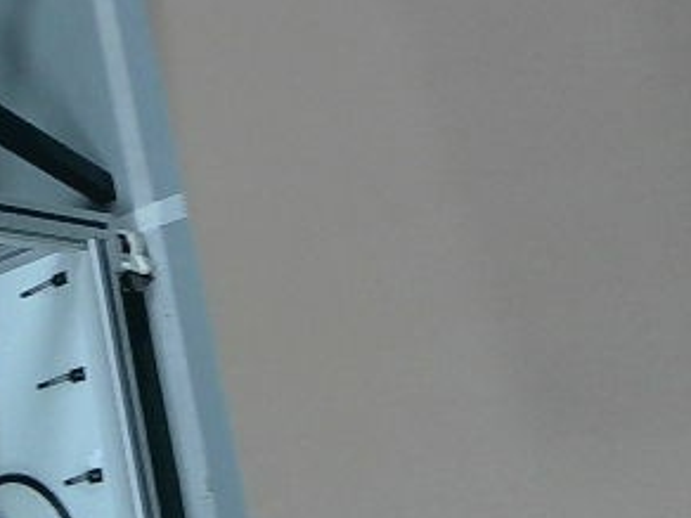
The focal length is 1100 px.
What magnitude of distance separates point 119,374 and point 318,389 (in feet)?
2.759

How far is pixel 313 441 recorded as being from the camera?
0.441 m

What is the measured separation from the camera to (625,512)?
0.397 metres

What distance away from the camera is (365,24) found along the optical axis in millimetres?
473

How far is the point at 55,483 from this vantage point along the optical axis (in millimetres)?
1242

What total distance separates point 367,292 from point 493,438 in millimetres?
75

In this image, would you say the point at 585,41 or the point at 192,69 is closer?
the point at 585,41

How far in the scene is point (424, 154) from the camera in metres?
0.450

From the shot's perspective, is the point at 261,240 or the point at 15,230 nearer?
the point at 261,240

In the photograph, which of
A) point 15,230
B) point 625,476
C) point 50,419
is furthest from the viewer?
point 50,419

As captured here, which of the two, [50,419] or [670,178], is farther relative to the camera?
[50,419]

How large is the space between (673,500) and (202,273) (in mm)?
208

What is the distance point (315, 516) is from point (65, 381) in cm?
89.3

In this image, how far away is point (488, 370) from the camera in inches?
16.66

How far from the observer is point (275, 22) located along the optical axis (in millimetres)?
491

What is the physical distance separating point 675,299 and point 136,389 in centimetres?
92.4

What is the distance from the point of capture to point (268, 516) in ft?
1.457

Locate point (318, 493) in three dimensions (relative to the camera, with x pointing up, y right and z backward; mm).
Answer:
(-91, -11, -436)

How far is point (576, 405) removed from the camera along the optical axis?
1.345 ft

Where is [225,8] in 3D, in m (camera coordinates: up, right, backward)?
(0.116, -0.055, -0.504)

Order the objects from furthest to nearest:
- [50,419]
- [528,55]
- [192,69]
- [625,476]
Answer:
[50,419], [192,69], [528,55], [625,476]

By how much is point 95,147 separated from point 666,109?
100.2 centimetres

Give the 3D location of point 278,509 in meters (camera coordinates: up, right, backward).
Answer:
(-0.099, -0.027, -0.441)
